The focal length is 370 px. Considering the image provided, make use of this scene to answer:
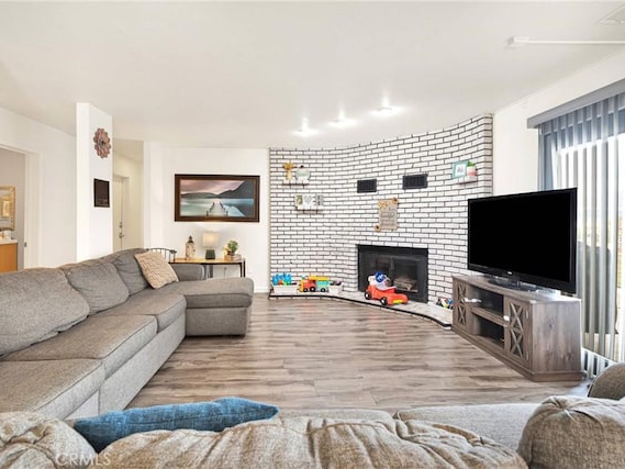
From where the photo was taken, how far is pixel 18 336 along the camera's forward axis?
6.75 ft

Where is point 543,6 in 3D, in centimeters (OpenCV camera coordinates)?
(133, -132, 216)

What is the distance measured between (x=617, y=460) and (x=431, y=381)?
2363 mm

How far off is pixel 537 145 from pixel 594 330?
1.73 m

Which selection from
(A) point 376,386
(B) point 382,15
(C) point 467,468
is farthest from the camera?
(A) point 376,386

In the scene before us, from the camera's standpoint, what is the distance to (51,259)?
16.8 feet

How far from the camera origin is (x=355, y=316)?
469 centimetres

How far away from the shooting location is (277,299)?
5758 millimetres

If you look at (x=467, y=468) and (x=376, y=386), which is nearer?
(x=467, y=468)

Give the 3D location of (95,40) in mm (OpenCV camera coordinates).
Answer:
(-1504, -1344, 2561)

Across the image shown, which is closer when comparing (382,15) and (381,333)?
(382,15)

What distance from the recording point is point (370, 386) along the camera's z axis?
267 centimetres

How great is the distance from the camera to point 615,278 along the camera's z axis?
2763 millimetres

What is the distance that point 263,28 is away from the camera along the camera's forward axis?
2.40 metres

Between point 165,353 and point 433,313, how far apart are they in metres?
3.18

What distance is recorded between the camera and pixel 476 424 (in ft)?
4.01

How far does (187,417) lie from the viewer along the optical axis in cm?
80

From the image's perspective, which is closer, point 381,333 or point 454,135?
point 381,333

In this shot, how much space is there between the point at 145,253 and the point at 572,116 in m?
4.39

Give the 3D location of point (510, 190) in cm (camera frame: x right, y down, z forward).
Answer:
(213, -47, 402)

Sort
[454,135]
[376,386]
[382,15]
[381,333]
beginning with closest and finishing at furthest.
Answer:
[382,15], [376,386], [381,333], [454,135]

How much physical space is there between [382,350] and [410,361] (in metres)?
0.32

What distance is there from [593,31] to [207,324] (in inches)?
151
